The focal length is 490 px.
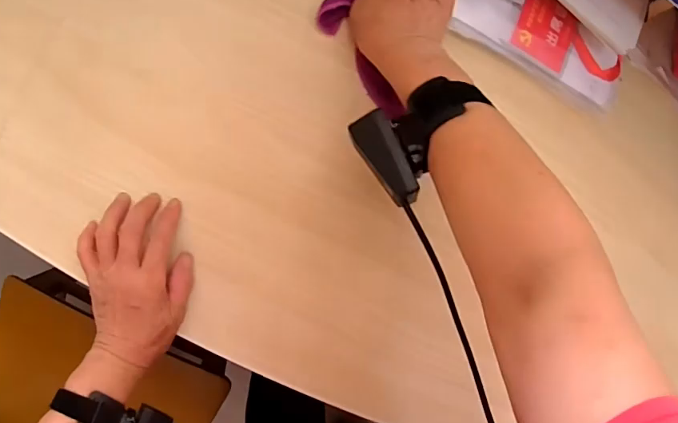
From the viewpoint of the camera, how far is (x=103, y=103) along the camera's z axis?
0.390m

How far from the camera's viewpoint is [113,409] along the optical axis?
334mm

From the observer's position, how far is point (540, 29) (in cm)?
44.2

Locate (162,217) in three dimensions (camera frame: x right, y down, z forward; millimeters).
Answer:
(-142, 6, 381)

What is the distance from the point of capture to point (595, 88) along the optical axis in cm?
45.9

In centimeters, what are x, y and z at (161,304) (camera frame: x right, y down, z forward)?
(-13.9, 7.5, 36.9)

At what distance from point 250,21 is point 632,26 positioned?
378 mm

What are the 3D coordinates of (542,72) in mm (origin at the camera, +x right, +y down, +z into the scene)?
(205, -136, 451)

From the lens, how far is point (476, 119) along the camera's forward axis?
304mm

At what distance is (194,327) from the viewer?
16.33 inches

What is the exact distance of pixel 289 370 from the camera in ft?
1.416

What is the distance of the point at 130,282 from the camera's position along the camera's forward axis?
359mm

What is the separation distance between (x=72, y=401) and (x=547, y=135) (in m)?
0.491

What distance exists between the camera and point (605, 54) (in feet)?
1.484

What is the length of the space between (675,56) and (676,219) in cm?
19.9
